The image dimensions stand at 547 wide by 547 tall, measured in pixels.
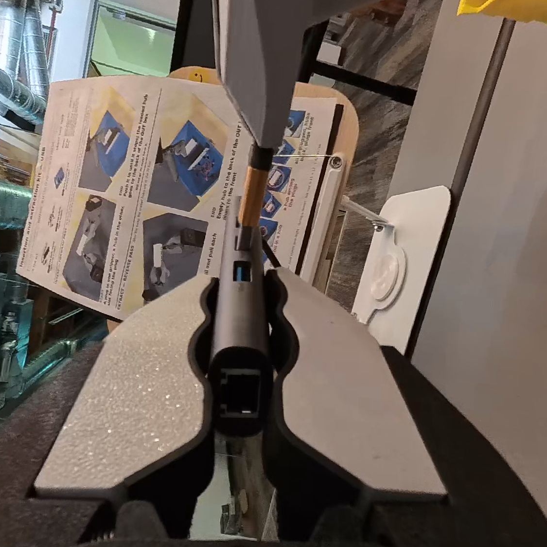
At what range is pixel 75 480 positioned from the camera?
0.193 feet

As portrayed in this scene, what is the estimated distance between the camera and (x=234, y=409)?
0.088m

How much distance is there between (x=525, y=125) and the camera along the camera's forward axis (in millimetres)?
370

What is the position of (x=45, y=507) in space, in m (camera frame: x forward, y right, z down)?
(0.055, -0.035, 0.036)

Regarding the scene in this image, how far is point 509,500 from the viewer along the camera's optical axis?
6.3 centimetres

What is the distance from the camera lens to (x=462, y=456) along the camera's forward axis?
6.9 centimetres

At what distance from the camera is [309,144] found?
41.5 centimetres

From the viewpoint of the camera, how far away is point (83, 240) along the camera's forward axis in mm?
484

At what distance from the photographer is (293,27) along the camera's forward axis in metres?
0.087

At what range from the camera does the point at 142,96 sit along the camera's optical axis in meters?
0.456
